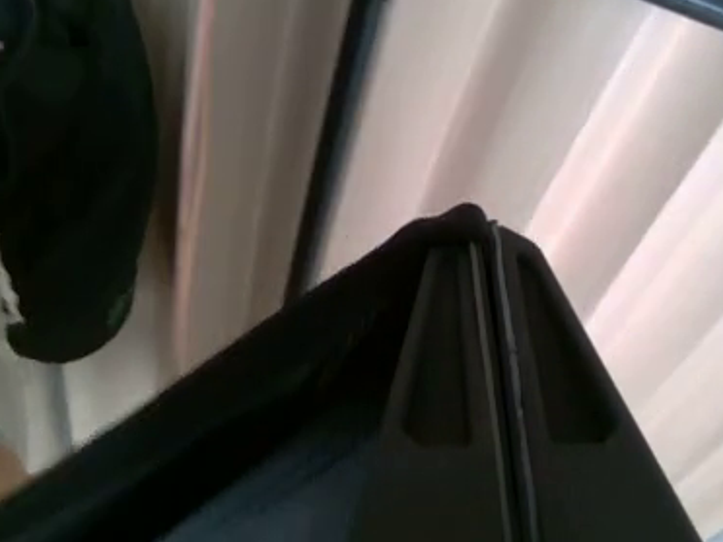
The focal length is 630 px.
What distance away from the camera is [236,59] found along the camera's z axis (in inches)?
25.30

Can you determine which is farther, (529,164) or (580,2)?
(529,164)

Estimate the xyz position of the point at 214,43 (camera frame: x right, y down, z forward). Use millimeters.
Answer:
(-138, -216, 620)

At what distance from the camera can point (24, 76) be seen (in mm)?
461

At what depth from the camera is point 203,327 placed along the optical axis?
91.3 cm

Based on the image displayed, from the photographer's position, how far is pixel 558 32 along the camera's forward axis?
60.8 centimetres

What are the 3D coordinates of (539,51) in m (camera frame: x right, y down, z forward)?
(0.181, -0.224, 0.629)

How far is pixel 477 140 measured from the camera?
722 millimetres

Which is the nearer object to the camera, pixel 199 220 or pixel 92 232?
pixel 92 232

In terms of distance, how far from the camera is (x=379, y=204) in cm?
78.9

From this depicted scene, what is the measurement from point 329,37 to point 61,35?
0.815ft

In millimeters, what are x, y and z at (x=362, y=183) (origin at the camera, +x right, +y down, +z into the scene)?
(2, -103, 752)

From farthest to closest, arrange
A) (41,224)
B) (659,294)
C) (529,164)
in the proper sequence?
(659,294) → (529,164) → (41,224)

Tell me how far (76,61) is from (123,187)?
0.143 m

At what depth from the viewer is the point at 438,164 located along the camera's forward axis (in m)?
0.775

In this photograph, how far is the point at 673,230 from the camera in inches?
29.01

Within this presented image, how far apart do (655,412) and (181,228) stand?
0.785 meters

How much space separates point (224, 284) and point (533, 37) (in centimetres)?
51.5

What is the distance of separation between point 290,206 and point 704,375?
26.67 inches

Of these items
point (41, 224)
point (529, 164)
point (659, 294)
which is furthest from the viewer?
point (659, 294)

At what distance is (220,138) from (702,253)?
23.87 inches

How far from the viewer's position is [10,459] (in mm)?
1213
